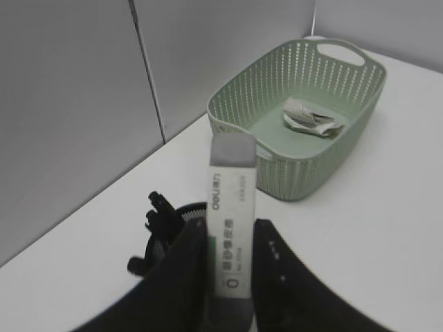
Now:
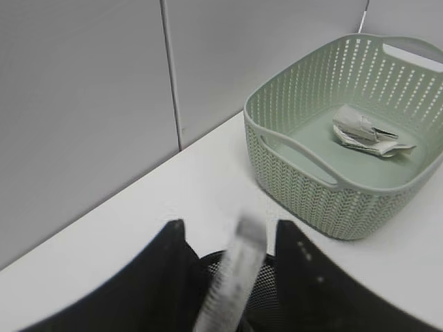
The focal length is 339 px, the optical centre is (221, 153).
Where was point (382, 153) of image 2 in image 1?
[321, 133]
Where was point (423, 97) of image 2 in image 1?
[351, 86]
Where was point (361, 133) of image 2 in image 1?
[303, 119]
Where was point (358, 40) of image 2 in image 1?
[298, 44]
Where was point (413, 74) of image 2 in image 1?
[342, 68]
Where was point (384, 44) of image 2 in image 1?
[318, 46]
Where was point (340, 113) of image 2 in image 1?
[287, 104]
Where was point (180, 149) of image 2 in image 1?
[164, 143]
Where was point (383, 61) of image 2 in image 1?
[319, 60]
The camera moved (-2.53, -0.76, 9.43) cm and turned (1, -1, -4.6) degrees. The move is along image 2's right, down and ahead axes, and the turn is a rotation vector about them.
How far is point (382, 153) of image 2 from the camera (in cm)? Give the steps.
Match in image 1: (321, 133)
Lens distortion: small
With the camera's turn undone = (321, 133) rotated by (-1, 1, 4.6) degrees = (328, 147)
Parallax in x = 328 - 382 = -54 px
Pixels from centre = 328 - 221 = 107 px
Depth = (focal length · move right - pixels from centre · move ahead) / parallax = (339 · (-2.53) - 107 · 9.43) / (-54) = (-857.67 - 1009.01) / (-54) = -1866.68 / (-54) = 34.6 cm
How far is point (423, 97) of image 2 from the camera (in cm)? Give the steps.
Match in image 1: (351, 86)
Lens distortion: small
With the camera's turn undone = (351, 86) rotated by (-1, 1, 4.6) degrees = (362, 103)
Parallax in x = 362 - 423 = -61 px
Pixels from centre = 362 - 221 = 141 px
Depth = (focal length · move right - pixels from centre · move ahead) / parallax = (339 · (-2.53) - 141 · 9.43) / (-61) = (-857.67 - 1329.63) / (-61) = -2187.3 / (-61) = 35.9 cm
